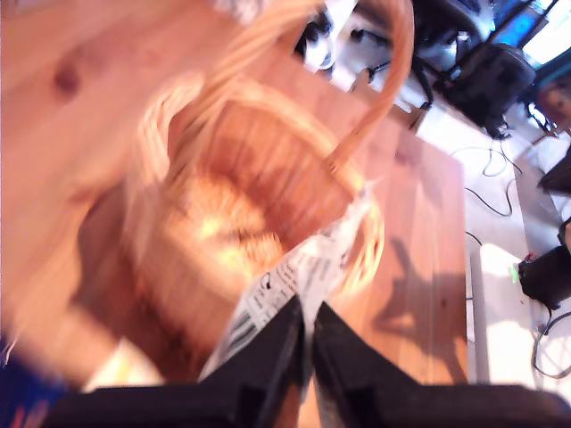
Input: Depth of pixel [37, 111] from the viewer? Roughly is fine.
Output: 16 in.
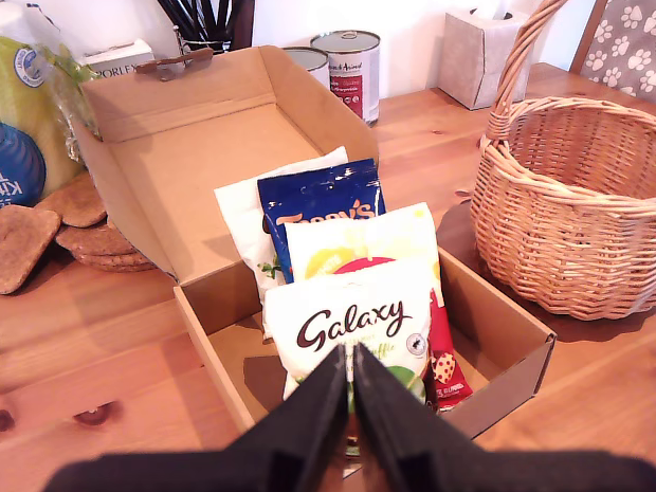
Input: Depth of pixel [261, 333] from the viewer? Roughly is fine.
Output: 17 in.
